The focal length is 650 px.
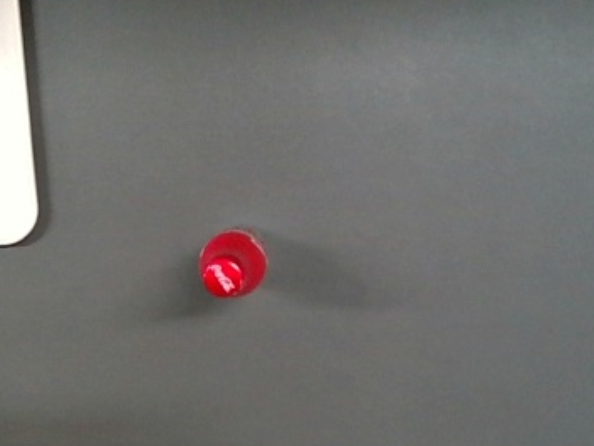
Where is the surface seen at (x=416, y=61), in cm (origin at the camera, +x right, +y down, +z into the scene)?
(11.0, -14.9, 61.9)

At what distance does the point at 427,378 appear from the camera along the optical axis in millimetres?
631

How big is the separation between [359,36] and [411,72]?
0.059 m

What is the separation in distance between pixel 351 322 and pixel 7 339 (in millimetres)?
340

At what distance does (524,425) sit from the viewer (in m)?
0.637

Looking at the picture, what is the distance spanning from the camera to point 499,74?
0.622 metres

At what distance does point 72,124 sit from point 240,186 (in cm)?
17.0

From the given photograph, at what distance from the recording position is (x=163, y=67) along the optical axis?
24.10 inches

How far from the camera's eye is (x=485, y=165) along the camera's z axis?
62.5cm

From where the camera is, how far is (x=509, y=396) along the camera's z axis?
0.635 metres

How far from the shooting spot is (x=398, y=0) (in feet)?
2.021

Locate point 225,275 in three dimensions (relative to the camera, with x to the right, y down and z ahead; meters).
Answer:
(-0.049, 0.036, 0.438)

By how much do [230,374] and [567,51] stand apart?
43.9 cm

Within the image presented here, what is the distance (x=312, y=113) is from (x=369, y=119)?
0.176 ft

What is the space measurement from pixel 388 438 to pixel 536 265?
0.221 m

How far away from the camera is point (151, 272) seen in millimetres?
619

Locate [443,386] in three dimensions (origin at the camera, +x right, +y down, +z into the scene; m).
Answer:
(0.144, 0.161, 0.632)

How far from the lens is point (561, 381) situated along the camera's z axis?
0.636 m
